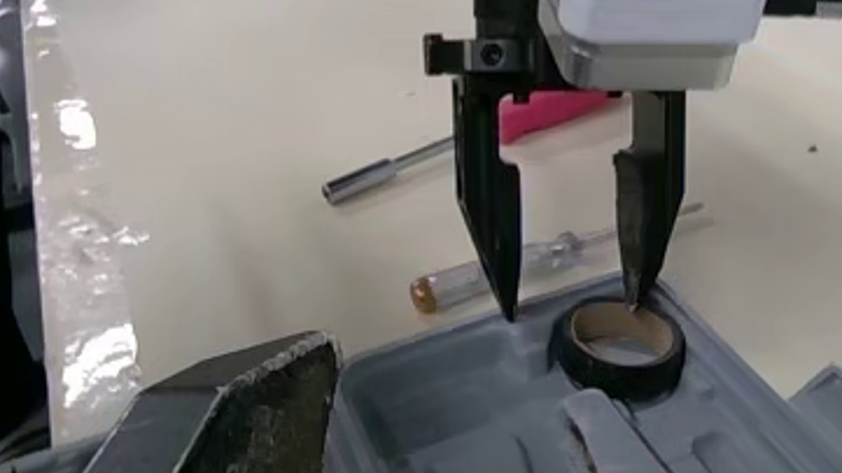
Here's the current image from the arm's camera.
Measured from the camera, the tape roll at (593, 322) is 11 inches away.
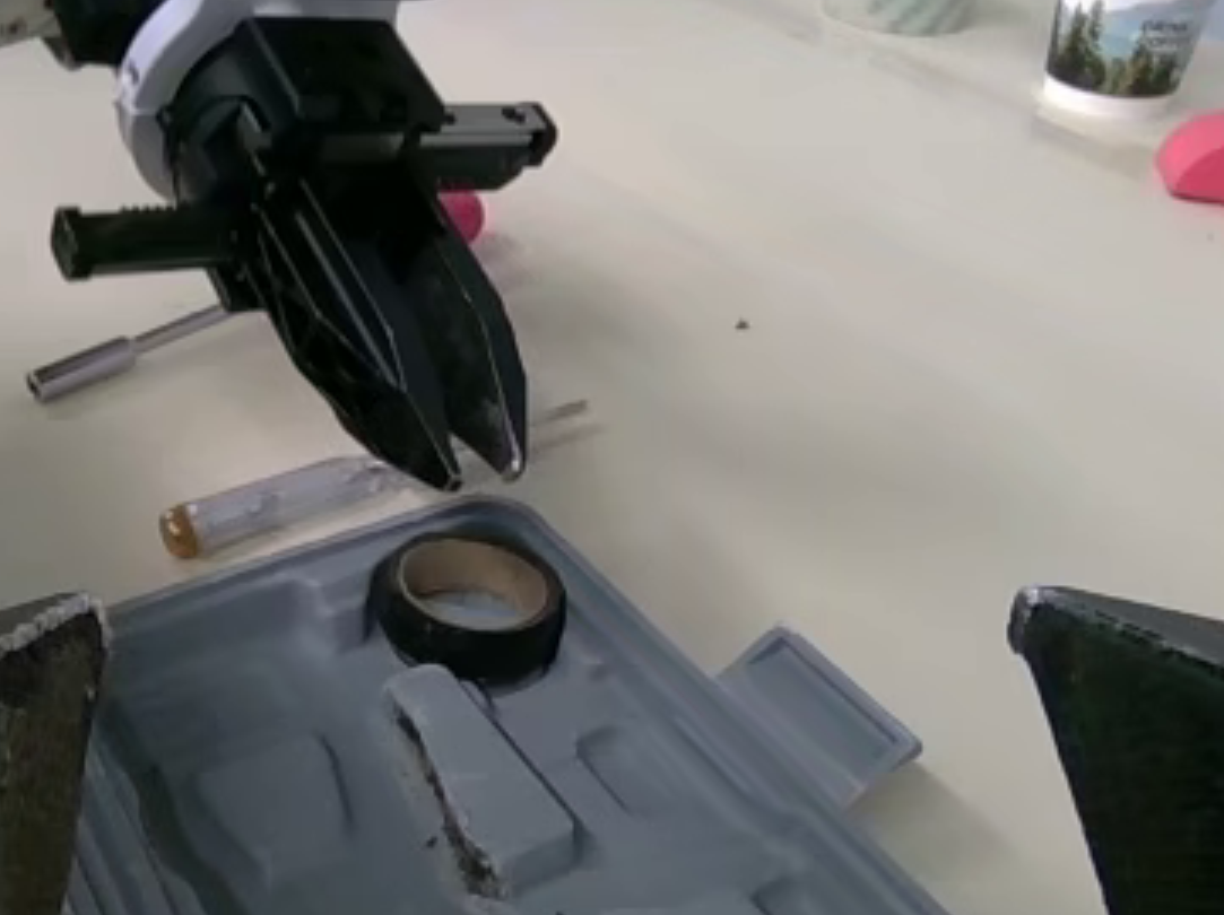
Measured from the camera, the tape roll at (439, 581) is 11 inches away.
